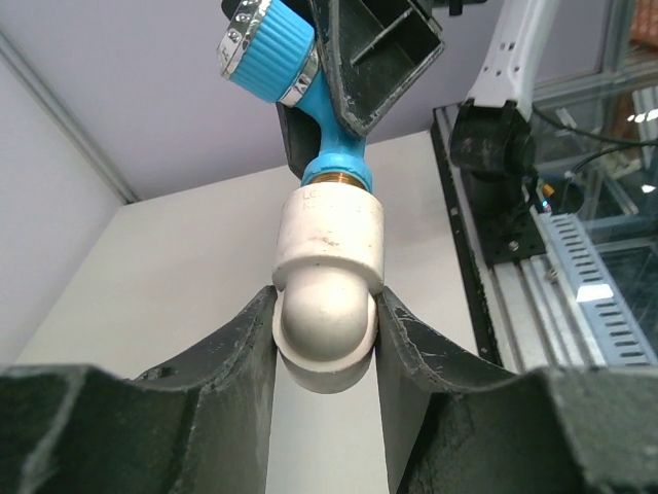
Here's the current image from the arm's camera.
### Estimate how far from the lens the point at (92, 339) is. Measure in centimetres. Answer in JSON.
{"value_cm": 61.2}

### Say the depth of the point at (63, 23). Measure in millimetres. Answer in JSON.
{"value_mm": 688}

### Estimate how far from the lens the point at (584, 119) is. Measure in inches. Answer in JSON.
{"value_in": 24.4}

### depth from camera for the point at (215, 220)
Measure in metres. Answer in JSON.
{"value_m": 0.738}

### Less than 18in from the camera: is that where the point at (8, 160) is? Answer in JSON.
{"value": false}

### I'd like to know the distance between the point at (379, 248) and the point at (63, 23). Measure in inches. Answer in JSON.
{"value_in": 32.7}

